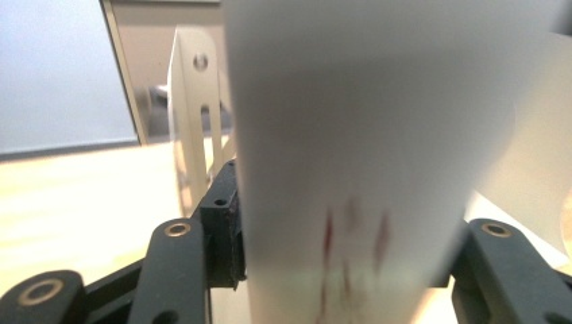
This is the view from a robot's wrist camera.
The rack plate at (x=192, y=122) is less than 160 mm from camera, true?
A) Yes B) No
B
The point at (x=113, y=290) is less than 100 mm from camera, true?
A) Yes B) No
A
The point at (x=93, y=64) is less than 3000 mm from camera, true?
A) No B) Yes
B
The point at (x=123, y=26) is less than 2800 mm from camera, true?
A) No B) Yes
B
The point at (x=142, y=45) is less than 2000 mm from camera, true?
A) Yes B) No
A
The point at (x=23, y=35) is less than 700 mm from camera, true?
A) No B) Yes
A
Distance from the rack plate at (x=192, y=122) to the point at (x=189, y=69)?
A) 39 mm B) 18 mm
A
